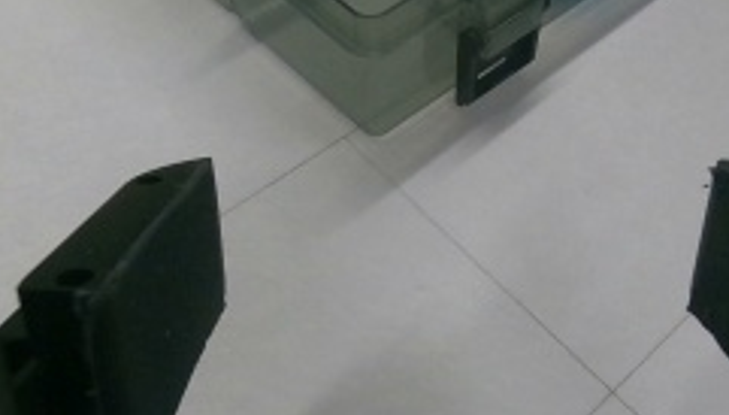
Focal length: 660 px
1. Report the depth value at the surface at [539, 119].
178 millimetres.
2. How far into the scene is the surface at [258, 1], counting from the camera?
184 millimetres.
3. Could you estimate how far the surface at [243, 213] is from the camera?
166 millimetres.
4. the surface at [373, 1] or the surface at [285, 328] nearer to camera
The surface at [285, 328].
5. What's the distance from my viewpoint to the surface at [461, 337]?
142 millimetres.
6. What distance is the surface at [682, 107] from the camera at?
178 millimetres.
